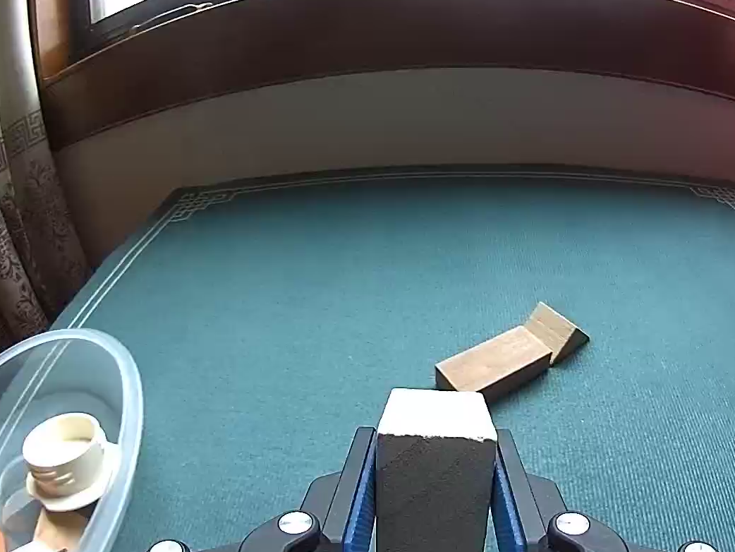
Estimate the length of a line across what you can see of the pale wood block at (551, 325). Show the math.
Actual span ≈ 3.5 cm
Edges: (537, 305), (571, 352)
Span in pixels = √((571 - 537)² + (352 - 305)²) = 58 px
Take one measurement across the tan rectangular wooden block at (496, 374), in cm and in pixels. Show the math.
Actual span ≈ 3.1 cm
Edges: (482, 342), (505, 393)
Span in pixels = √((505 - 482)² + (393 - 342)²) = 56 px
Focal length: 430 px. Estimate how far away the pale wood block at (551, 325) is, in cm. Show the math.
Distance from the camera = focal length · actual span / span in pixels = 430 · 3.5 / 58 = 25.9 cm
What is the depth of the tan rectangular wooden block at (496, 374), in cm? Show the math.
Distance from the camera = focal length · actual span / span in pixels = 430 · 3.1 / 56 = 23.8 cm
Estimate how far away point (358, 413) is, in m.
0.221
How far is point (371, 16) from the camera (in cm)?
37.2
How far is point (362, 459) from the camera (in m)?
0.102
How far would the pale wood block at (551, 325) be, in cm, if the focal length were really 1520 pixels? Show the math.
Distance from the camera = focal length · actual span / span in pixels = 1520 · 3.5 / 58 = 91.7 cm
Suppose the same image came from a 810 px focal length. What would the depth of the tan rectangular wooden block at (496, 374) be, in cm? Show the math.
Distance from the camera = focal length · actual span / span in pixels = 810 · 3.1 / 56 = 44.8 cm
